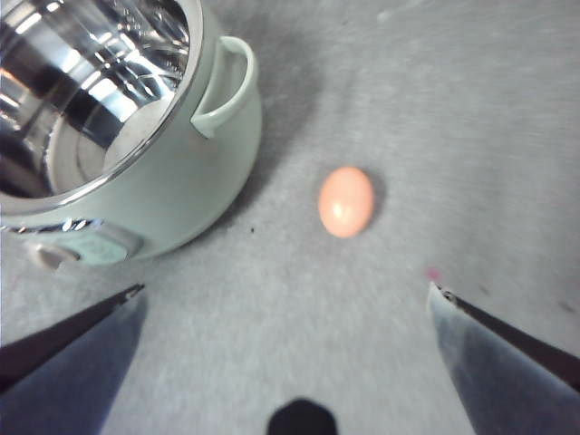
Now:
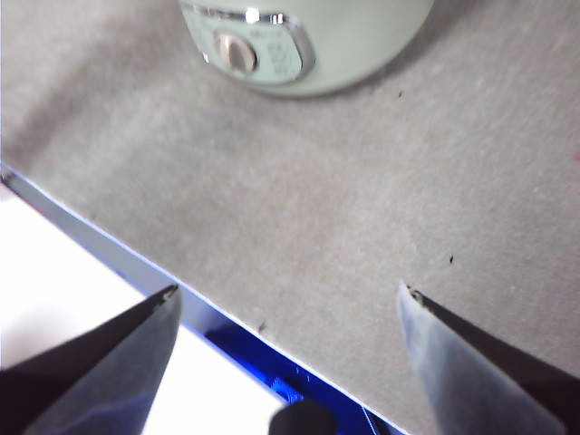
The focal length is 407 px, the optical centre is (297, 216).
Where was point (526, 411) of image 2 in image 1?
on the gripper
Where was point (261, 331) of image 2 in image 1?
out of view
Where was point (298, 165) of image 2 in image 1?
[164, 331]
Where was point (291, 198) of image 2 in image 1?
[161, 373]
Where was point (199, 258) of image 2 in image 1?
out of view
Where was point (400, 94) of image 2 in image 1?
[252, 230]
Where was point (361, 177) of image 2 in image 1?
[227, 333]
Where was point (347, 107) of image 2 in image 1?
[204, 253]
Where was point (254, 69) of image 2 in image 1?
[78, 260]
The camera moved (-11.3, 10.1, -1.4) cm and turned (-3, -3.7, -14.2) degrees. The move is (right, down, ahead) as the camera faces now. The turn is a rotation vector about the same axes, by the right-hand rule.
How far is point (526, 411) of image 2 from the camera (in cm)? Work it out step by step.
In image 1: it moves with the camera, so can't triangulate
Depth by eye ≈ 7.6 cm
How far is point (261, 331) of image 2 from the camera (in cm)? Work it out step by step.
In image 1: out of view, so can't triangulate
Depth by eye ≈ 33.6 cm
